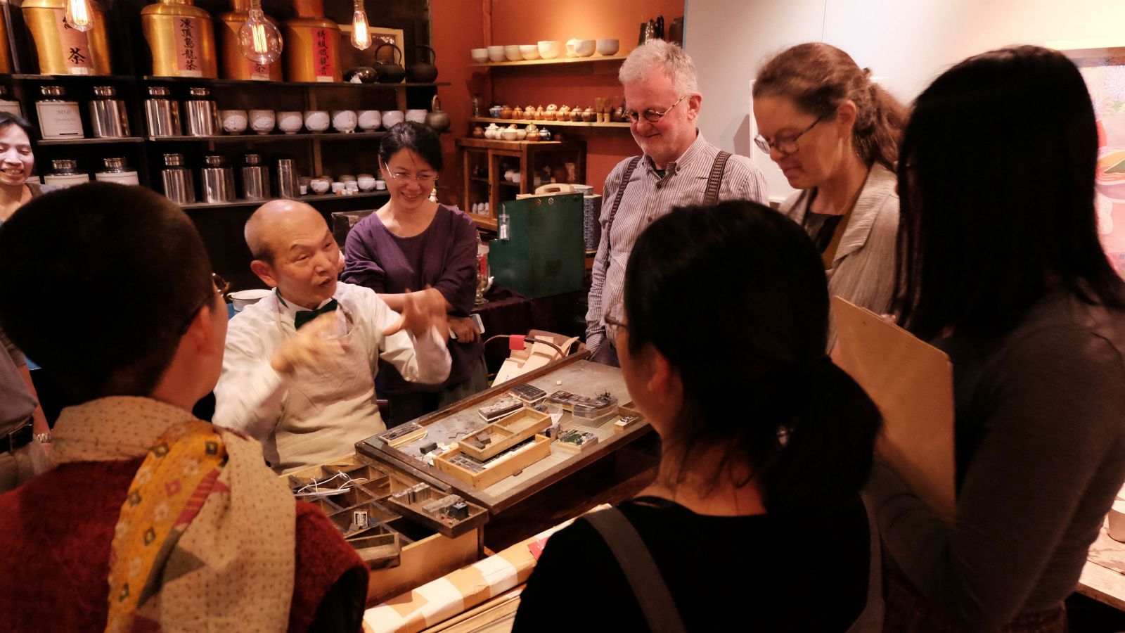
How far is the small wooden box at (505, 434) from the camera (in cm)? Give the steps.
Opposite edges: (464, 453), (545, 413)
Actual size ≈ 23.1 cm
Apparent size = √((545 − 464)² + (453 − 413)²) = 90 px
Focal length ≈ 690 px
Distance from the camera = focal length × actual size / apparent size = 690 × 23.1 / 90 = 177.1 cm
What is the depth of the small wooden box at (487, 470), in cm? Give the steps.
Opposite edges: (433, 465), (551, 445)
Actual size ≈ 27.9 cm
Apparent size = √((551 − 433)² + (465 − 445)²) = 120 px
Distance from the camera = focal length × actual size / apparent size = 690 × 27.9 / 120 = 160.4 cm
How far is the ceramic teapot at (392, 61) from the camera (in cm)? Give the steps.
Opposite edges: (388, 42), (388, 83)
Actual size ≈ 27.6 cm
Apparent size = 83 − 42 = 41 px
Distance from the camera = focal length × actual size / apparent size = 690 × 27.6 / 41 = 464.5 cm
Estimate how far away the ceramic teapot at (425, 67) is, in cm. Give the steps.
Opposite edges: (422, 44), (422, 83)
Actual size ≈ 26.7 cm
Apparent size = 83 − 44 = 39 px
Distance from the camera = focal length × actual size / apparent size = 690 × 26.7 / 39 = 472.4 cm
